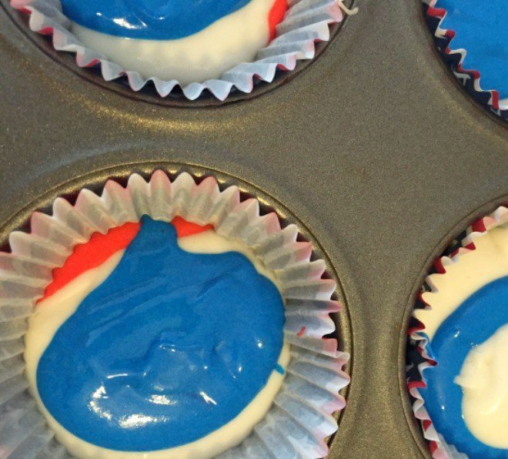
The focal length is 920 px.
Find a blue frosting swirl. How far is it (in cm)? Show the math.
Pixel: (163, 346)
Edges: (52, 415), (269, 281)
Size in pixels = √((269 − 52)² + (415 − 281)²) = 255 px
Physical size ≈ 4.9 cm
Depth = focal length × physical size / size in pixels = 920 × 4.9 / 255 = 17.7 cm
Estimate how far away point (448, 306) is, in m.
0.184
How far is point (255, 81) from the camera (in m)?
0.172
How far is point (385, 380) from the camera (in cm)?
17.5
